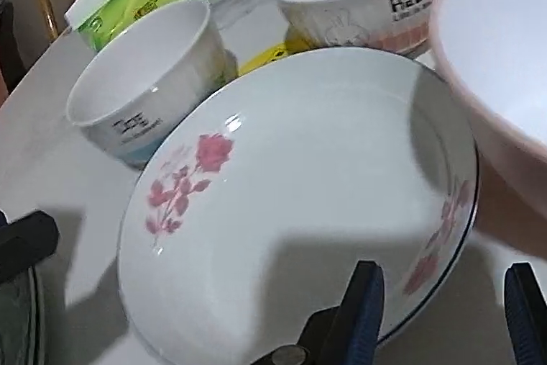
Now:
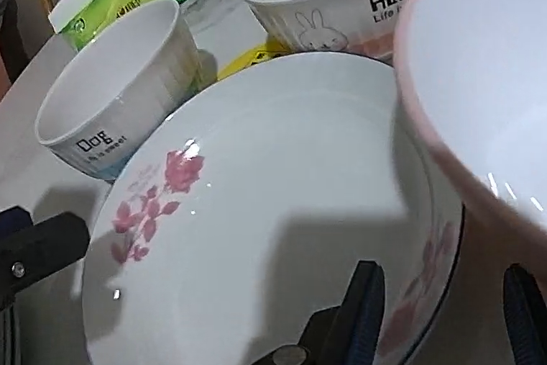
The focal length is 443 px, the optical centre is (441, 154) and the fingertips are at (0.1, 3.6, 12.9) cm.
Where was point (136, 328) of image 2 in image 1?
[171, 295]
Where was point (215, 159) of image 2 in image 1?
[244, 143]
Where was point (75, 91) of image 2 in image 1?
[106, 79]
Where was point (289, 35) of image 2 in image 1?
[316, 31]
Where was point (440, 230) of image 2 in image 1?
[453, 200]
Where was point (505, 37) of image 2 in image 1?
[510, 33]
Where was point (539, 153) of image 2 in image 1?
[538, 133]
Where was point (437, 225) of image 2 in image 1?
[452, 194]
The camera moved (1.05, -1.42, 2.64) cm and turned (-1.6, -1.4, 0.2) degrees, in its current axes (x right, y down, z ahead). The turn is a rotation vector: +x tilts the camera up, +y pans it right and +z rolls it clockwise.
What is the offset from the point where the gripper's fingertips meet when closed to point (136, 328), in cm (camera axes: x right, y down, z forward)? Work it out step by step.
Same point in image 1: (171, 295)
Lens distortion: too large to triangulate
Estimated depth ≈ 14.0 cm
Right of the camera ≈ -12.6 cm
Down from the camera ≈ 7.2 cm
Offset = (right, down, depth) − fingertips = (-12.6, 7.2, 14.0) − (0.1, 3.6, 12.9) = (-12.7, 3.6, 1.1) cm
Between the fingers? no
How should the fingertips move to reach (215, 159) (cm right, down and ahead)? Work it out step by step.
Same point in image 1: (244, 143)
Lens distortion: too large to triangulate
Estimated depth ≈ 19.4 cm
Right of the camera ≈ -10.9 cm
Down from the camera ≈ 0.2 cm
Offset = (right, down, depth) − fingertips = (-10.9, 0.2, 19.4) − (0.1, 3.6, 12.9) = (-11.0, -3.4, 6.5) cm
Between the fingers? no
